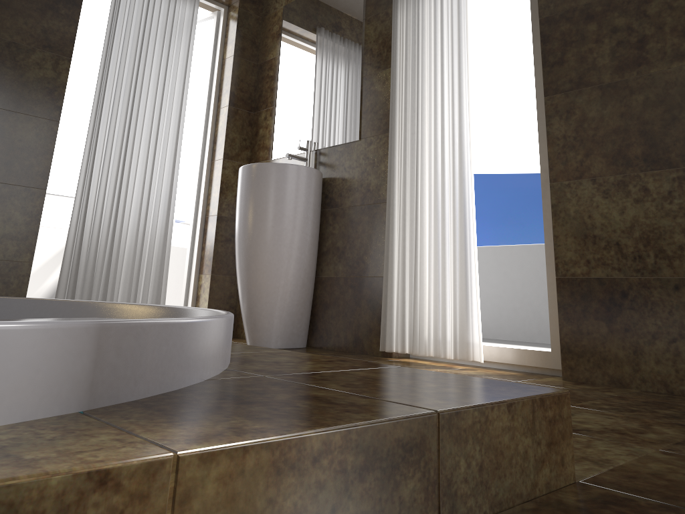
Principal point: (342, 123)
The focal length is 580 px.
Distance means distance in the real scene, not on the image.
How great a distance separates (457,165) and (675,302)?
38.9 inches

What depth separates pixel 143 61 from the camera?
3.36m

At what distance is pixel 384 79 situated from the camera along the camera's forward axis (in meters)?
3.07

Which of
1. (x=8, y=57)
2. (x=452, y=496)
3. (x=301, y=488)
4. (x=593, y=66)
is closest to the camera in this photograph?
(x=301, y=488)

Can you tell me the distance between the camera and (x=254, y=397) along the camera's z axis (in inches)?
27.7

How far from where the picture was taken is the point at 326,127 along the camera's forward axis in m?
3.31

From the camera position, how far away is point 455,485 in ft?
2.18

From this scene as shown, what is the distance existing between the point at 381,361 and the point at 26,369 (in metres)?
2.14

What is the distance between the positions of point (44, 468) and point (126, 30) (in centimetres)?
320

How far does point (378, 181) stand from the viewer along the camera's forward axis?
9.62ft

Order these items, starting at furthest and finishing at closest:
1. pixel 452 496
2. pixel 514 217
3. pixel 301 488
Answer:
pixel 514 217 → pixel 452 496 → pixel 301 488

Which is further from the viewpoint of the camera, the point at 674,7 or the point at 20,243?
the point at 20,243

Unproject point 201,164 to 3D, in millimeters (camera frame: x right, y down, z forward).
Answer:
(-922, 264, 3786)

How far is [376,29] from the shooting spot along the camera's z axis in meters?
3.21

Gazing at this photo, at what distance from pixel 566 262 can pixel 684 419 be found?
0.79 meters

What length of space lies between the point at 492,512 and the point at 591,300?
5.03 feet

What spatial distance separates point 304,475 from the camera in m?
0.52

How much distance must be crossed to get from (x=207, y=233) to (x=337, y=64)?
133 cm

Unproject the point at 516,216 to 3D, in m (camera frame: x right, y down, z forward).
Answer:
(4.91, 2.61, 16.30)

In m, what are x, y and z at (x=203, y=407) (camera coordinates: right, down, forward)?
(-0.15, 0.31, 0.63)

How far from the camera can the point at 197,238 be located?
3.62m

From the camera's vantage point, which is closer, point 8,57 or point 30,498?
point 30,498

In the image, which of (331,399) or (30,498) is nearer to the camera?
(30,498)
